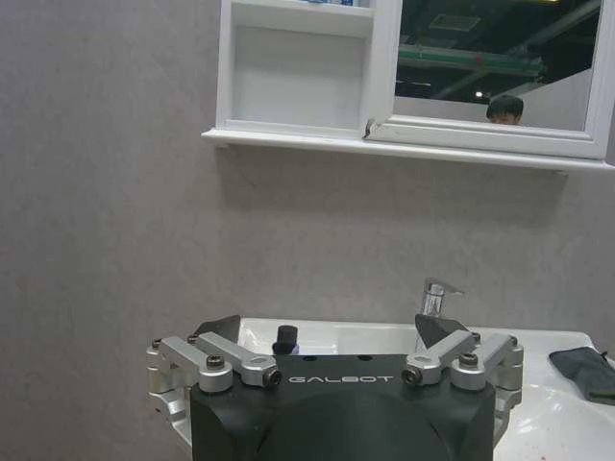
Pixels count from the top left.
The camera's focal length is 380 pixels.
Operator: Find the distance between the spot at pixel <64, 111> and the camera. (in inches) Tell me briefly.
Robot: I'd say 30.6 inches.
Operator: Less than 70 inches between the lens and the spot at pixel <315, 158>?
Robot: yes
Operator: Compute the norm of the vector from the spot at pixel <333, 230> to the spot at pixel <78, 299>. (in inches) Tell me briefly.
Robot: My estimate is 22.7 inches.
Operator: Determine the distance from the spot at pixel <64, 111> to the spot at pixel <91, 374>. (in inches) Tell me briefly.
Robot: That's roughly 22.4 inches.
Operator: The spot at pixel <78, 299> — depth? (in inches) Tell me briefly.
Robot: Depth: 32.2 inches.
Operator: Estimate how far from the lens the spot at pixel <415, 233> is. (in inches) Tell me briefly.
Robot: The camera is 34.0 inches from the spot at pixel <415, 233>.
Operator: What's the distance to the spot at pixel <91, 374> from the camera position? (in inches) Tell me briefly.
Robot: Roughly 33.0 inches from the viewpoint.
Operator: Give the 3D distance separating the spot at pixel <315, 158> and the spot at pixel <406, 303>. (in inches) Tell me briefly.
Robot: approx 15.5 inches
